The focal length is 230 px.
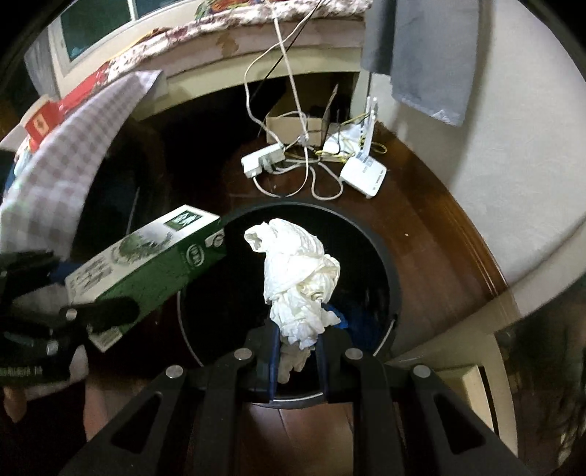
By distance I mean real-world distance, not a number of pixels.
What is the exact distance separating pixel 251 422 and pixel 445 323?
0.464 metres

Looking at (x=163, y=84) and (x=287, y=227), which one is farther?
(x=163, y=84)

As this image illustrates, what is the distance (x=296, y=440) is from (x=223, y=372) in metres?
0.410

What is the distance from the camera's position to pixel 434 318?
41.8 cm

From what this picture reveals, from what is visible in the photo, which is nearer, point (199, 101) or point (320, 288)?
point (320, 288)

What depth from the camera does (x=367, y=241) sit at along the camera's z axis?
0.249 m

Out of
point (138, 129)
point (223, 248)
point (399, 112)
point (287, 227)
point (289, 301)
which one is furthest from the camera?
point (399, 112)

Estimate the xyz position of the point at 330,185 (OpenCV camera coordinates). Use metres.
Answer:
(0.101, -0.191, 0.623)

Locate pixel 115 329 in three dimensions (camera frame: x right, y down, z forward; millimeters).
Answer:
(-109, 47, 98)

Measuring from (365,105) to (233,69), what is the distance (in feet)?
1.640

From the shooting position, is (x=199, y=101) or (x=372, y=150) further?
(x=372, y=150)

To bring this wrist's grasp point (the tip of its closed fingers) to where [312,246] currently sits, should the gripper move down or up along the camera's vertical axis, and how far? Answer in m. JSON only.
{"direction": "up", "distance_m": 0.039}

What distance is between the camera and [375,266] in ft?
0.824

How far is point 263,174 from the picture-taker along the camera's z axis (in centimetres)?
66.7

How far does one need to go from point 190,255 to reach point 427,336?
0.475 meters

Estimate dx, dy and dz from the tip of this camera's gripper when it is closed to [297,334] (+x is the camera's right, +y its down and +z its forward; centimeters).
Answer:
(0.0, -0.1, -3.7)

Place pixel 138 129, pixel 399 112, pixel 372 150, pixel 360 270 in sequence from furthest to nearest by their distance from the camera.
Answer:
1. pixel 372 150
2. pixel 399 112
3. pixel 138 129
4. pixel 360 270

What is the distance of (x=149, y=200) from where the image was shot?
534mm

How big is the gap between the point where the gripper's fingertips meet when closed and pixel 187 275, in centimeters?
8.4

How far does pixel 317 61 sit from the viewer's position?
517mm

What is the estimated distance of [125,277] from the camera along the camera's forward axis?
0.343 ft

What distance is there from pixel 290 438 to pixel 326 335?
0.400 m

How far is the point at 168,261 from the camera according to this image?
13.1 cm

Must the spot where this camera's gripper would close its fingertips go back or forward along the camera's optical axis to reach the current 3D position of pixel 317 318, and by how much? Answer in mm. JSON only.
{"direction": "back", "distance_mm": 35}

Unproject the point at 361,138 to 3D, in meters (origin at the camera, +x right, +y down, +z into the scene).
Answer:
(0.233, -0.403, 0.701)

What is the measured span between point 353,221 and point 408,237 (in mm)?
346

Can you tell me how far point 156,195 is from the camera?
0.541 meters
